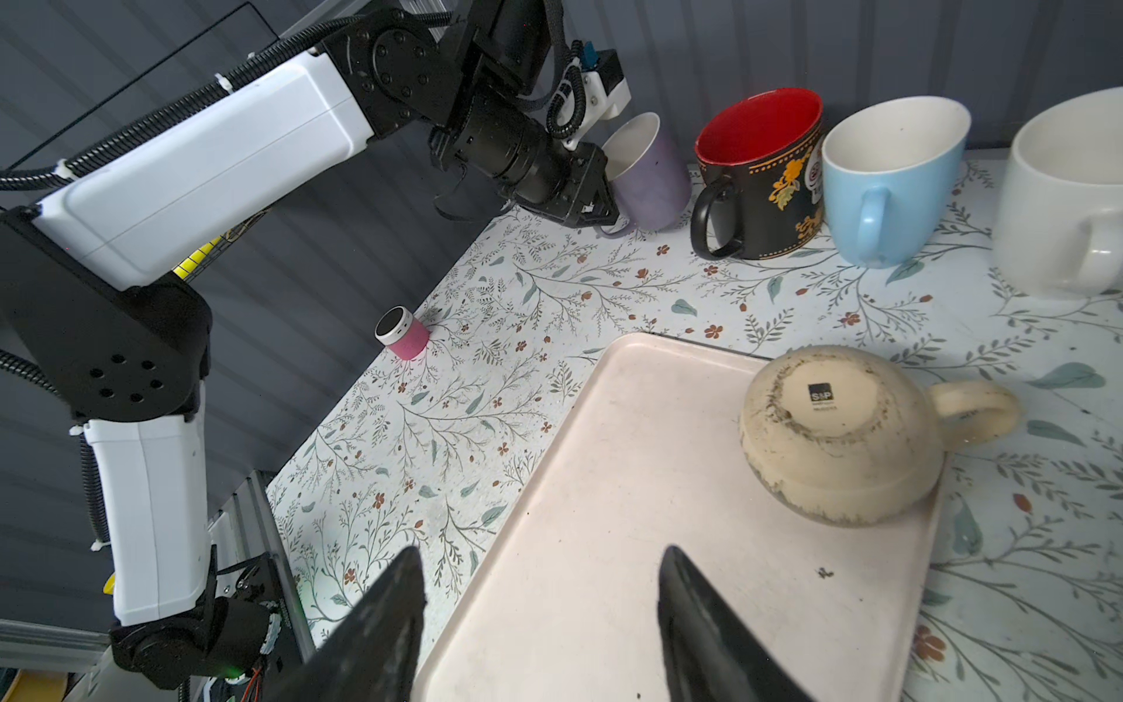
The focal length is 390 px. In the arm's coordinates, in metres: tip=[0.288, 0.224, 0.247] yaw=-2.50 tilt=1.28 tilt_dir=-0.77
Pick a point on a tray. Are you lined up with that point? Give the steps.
Tray: pixel (608, 547)
Where the gripper would land if it went straight down: (715, 686)
Error right in the image ≈ -0.059 m
Error up in the image ≈ 0.083 m
Image right, in the arm's axes = (cos(yaw), sin(yaw)) = (cos(-2.50), sin(-2.50)) = (-0.801, -0.598)
Image up, in the arm's axes = (-sin(yaw), cos(yaw)) = (0.598, -0.801)
Move = error right × image right + error up × image up = -0.059 × (-0.801, -0.598) + 0.083 × (0.598, -0.801) = (0.097, -0.031) m
Goal = tip + move = (0.288, 0.224) + (0.097, -0.031) = (0.385, 0.193) m
Distance to move = √(0.097² + (-0.031)²) = 0.102 m
Lined up (within 0.02 m)? 0.102 ≥ 0.02, so no
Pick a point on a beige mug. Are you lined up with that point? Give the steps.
Beige mug: pixel (839, 437)
Where the gripper would land if it went straight down: (715, 686)
Error right in the image ≈ 0.103 m
Error up in the image ≈ 0.083 m
Image right, in the arm's axes = (cos(yaw), sin(yaw)) = (cos(-2.50), sin(-2.50)) = (-0.801, -0.598)
Image up, in the arm's axes = (-sin(yaw), cos(yaw)) = (0.598, -0.801)
Move = error right × image right + error up × image up = 0.103 × (-0.801, -0.598) + 0.083 × (0.598, -0.801) = (-0.033, -0.128) m
Goal = tip + move = (0.288, 0.224) + (-0.033, -0.128) = (0.255, 0.096) m
Distance to move = √((-0.033)² + (-0.128)²) = 0.132 m
Lined up (within 0.02 m)? 0.132 ≥ 0.02, so no
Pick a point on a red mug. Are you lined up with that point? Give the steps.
Red mug: pixel (759, 176)
Where the gripper would land if it went straight down: (715, 686)
Error right in the image ≈ 0.143 m
Error up in the image ≈ 0.307 m
Image right, in the arm's axes = (cos(yaw), sin(yaw)) = (cos(-2.50), sin(-2.50)) = (-0.801, -0.598)
Image up, in the arm's axes = (-sin(yaw), cos(yaw)) = (0.598, -0.801)
Move = error right × image right + error up × image up = 0.143 × (-0.801, -0.598) + 0.307 × (0.598, -0.801) = (0.069, -0.331) m
Goal = tip + move = (0.288, 0.224) + (0.069, -0.331) = (0.357, -0.107) m
Distance to move = √(0.069² + (-0.331)²) = 0.338 m
Lined up (within 0.02 m)? 0.338 ≥ 0.02, so no
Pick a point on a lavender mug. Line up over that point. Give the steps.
Lavender mug: pixel (647, 176)
Where the gripper would land if it went straight down: (715, 686)
Error right in the image ≈ 0.058 m (measured in the arm's xy plane; from this camera angle, the point appears left of the landing spot)
Error up in the image ≈ 0.364 m
Image right, in the arm's axes = (cos(yaw), sin(yaw)) = (cos(-2.50), sin(-2.50)) = (-0.801, -0.598)
Image up, in the arm's axes = (-sin(yaw), cos(yaw)) = (0.598, -0.801)
Move = error right × image right + error up × image up = 0.058 × (-0.801, -0.598) + 0.364 × (0.598, -0.801) = (0.171, -0.326) m
Goal = tip + move = (0.288, 0.224) + (0.171, -0.326) = (0.459, -0.102) m
Distance to move = √(0.171² + (-0.326)²) = 0.368 m
Already lined up (within 0.02 m)? 0.368 ≥ 0.02, so no
